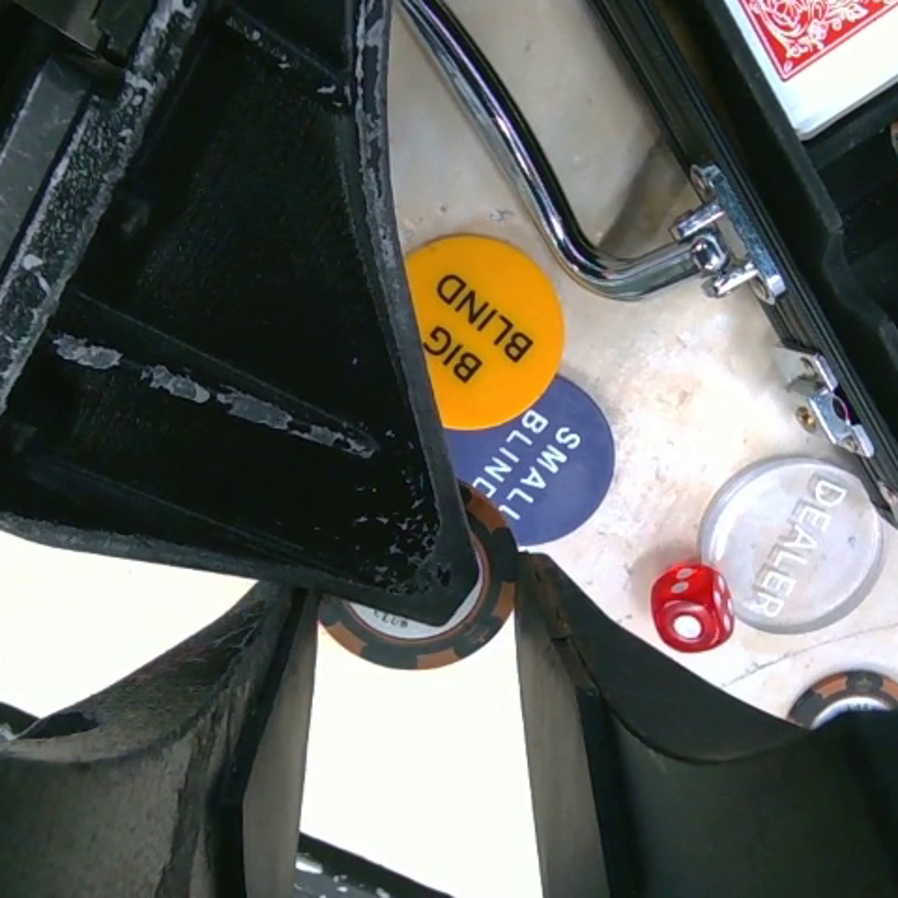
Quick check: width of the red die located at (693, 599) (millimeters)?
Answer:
It's about 20 mm across.
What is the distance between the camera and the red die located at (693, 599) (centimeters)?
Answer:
I'd estimate 21.1 cm.
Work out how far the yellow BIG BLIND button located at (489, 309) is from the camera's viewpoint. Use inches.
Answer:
It's 8.0 in away.
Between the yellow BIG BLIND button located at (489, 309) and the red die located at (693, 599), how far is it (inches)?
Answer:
About 3.6 in.
